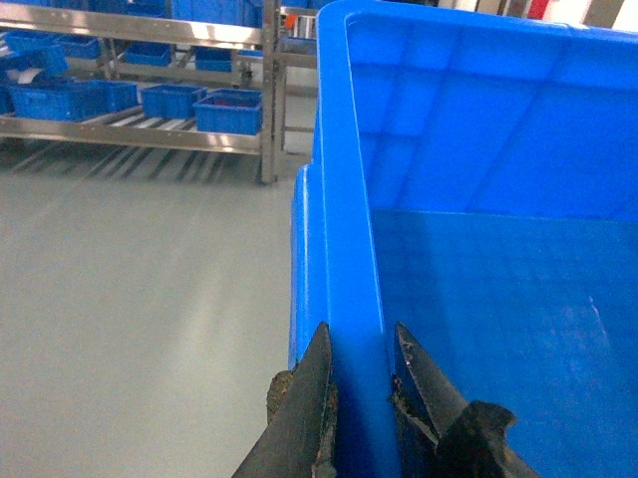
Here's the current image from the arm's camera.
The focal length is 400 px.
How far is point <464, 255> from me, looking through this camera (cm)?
32 cm
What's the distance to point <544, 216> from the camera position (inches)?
14 in
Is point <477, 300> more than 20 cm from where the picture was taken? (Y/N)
Y
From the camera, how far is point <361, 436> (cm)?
9 cm
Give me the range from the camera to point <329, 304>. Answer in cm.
11 cm
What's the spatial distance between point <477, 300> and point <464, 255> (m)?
0.04 m
